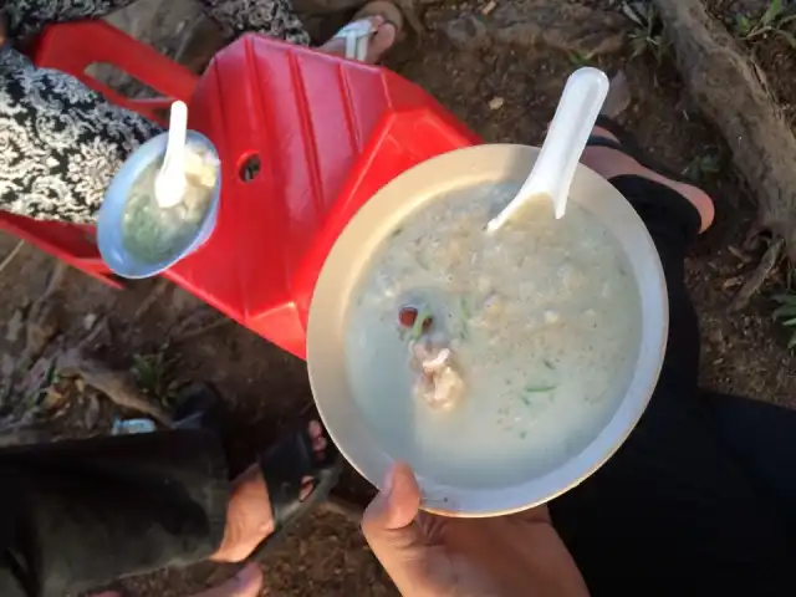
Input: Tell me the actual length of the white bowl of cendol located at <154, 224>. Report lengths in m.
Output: 0.15 m.
